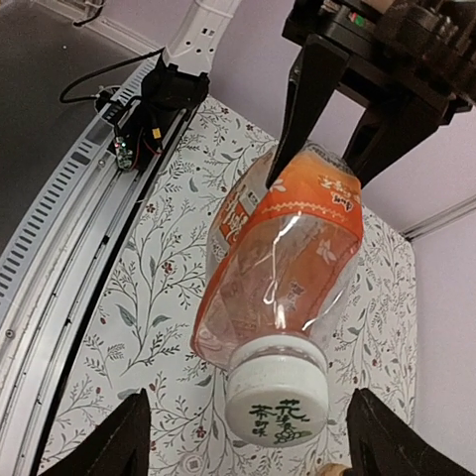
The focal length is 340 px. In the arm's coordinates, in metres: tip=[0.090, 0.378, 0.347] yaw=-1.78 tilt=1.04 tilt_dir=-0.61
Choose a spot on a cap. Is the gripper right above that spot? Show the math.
Cap: at (277, 392)
Going straight down, the gripper lands at: (249, 408)
Offset right in the picture ≈ -0.006 m (measured in the arm's xy plane; from this camera angle, the point appears right of the landing spot)
Offset up in the picture ≈ 0.005 m
Picture right, in the arm's axes = (cos(yaw), sin(yaw)) = (cos(-1.78), sin(-1.78)) = (-0.208, -0.978)
Picture up, in the arm's axes = (-sin(yaw), cos(yaw)) = (0.978, -0.208)
Move = offset right * picture right + offset up * picture up = -0.006 * (-0.208, -0.978) + 0.005 * (0.978, -0.208) = (0.006, 0.005) m
Target = tip + move = (0.090, 0.378) + (0.006, 0.005) = (0.096, 0.383) m
Length of the move = sqrt(0.006^2 + 0.005^2) = 0.008 m
Lined up (within 0.02 m)? 0.008 < 0.02, so yes
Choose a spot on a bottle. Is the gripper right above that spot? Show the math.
Bottle: at (284, 242)
Going straight down, the gripper lands at: (249, 408)
Offset right in the picture ≈ 0.007 m
Offset up in the picture ≈ 0.053 m
Picture right, in the arm's axes = (cos(yaw), sin(yaw)) = (cos(-1.78), sin(-1.78)) = (-0.208, -0.978)
Picture up, in the arm's axes = (-sin(yaw), cos(yaw)) = (0.978, -0.208)
Move = offset right * picture right + offset up * picture up = 0.007 * (-0.208, -0.978) + 0.053 * (0.978, -0.208) = (0.050, -0.018) m
Target = tip + move = (0.090, 0.378) + (0.050, -0.018) = (0.140, 0.360) m
Length of the move = sqrt(0.050^2 + (-0.018)^2) = 0.053 m
Lined up (within 0.02 m)? 0.053 >= 0.02, so no
